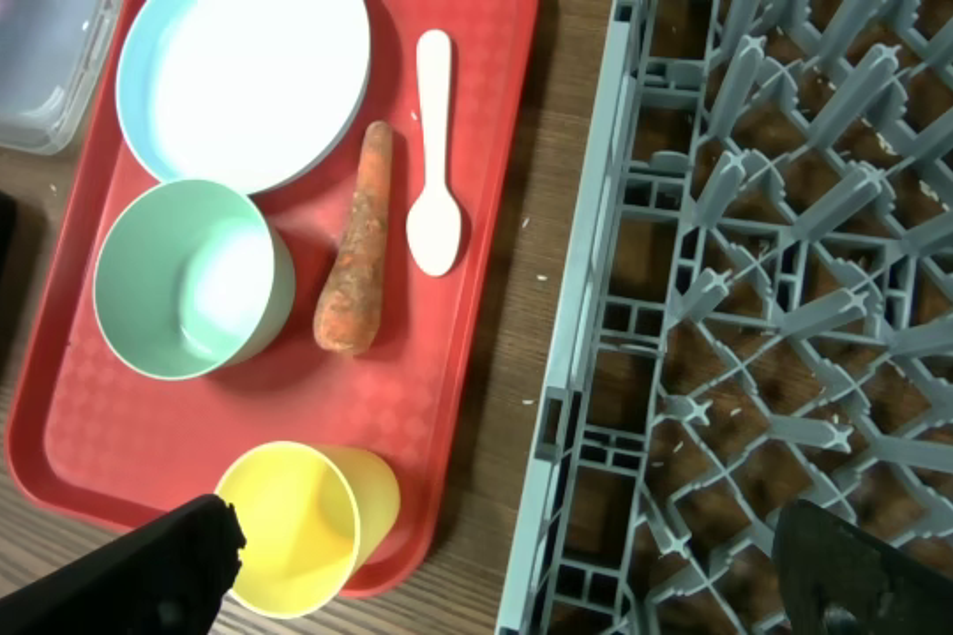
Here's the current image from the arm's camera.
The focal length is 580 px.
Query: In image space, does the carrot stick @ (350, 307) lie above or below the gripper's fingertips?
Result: above
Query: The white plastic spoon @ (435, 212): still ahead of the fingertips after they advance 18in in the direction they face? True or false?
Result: false
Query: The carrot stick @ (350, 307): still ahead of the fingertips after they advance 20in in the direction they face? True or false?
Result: false
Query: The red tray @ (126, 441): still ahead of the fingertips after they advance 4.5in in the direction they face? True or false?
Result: true
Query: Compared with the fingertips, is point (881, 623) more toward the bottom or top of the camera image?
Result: bottom
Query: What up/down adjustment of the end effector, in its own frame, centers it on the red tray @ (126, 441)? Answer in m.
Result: 0.158 down
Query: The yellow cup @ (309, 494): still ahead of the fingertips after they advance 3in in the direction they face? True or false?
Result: true
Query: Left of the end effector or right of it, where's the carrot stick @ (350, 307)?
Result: left
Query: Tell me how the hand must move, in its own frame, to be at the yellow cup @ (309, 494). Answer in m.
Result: 0.105 left, 0.143 down, 0.167 forward
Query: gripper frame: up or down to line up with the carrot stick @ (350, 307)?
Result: down
